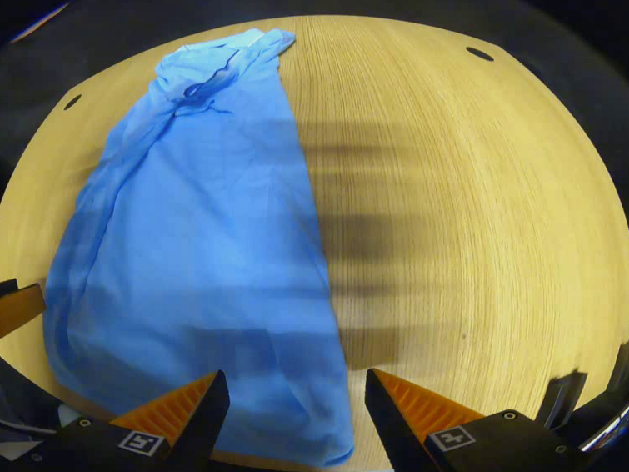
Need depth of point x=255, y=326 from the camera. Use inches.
6.8 inches
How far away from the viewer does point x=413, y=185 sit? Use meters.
0.211 meters
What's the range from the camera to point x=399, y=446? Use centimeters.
7.2 centimeters
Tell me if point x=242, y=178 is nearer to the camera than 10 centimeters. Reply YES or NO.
NO
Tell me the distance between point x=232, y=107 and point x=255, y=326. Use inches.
9.8 inches
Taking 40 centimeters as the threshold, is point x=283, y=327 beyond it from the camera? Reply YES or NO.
NO
